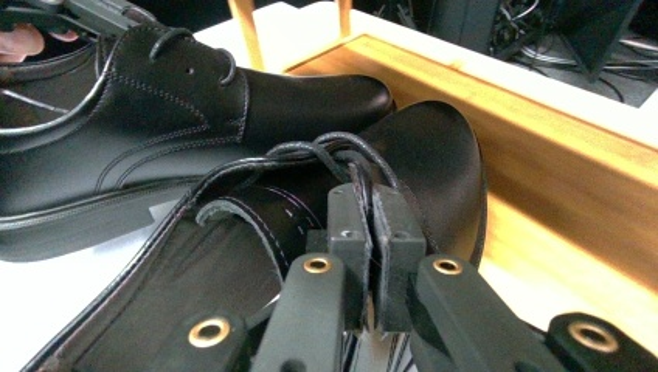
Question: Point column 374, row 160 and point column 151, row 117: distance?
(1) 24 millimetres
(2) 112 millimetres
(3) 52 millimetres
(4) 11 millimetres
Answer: 2

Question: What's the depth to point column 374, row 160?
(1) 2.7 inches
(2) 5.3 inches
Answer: 2

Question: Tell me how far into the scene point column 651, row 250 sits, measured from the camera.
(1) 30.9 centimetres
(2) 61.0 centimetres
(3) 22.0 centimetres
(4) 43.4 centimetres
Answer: 3

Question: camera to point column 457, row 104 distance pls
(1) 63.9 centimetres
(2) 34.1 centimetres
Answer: 2

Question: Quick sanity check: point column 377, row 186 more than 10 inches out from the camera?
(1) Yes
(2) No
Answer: 2

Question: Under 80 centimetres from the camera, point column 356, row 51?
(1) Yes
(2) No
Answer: 1

